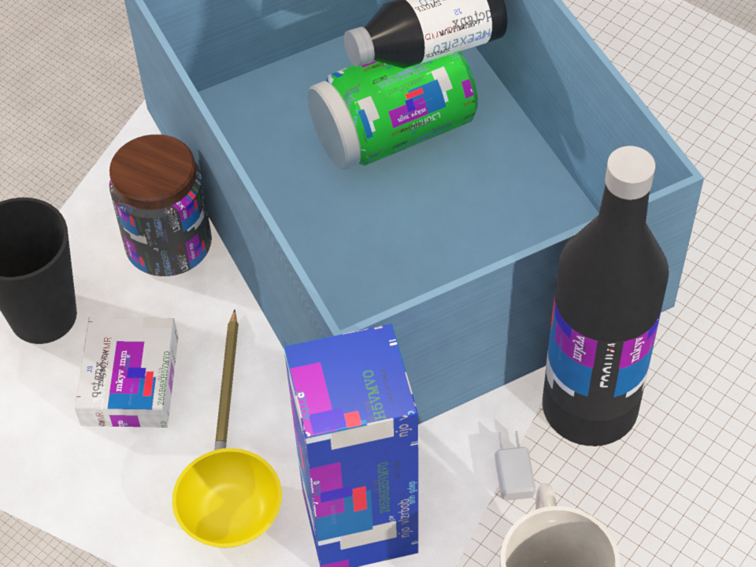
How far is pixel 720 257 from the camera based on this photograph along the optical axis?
1.360m

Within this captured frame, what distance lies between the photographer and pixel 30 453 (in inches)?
49.93

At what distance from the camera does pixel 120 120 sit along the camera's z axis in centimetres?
233.1

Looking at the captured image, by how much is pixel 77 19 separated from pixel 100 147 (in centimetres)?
25.5

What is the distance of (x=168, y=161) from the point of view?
4.241 ft

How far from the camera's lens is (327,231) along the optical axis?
137.9cm

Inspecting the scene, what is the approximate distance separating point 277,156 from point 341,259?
0.125 meters

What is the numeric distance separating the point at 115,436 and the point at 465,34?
432mm

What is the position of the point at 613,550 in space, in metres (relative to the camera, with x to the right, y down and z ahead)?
(0.159, 0.180, 1.101)

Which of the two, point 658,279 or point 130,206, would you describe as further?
point 130,206

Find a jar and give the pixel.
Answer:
(390, 107)

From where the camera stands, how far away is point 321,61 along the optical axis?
148.9 centimetres

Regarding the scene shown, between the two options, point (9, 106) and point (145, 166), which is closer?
point (145, 166)

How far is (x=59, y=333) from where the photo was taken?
1.321m

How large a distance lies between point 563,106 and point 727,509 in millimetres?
362

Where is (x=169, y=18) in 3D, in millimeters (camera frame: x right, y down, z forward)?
(-177, -225, 1384)

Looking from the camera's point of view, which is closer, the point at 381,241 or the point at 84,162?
the point at 381,241

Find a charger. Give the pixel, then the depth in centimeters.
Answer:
(514,472), 123.3 centimeters

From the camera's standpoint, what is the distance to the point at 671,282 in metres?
1.296
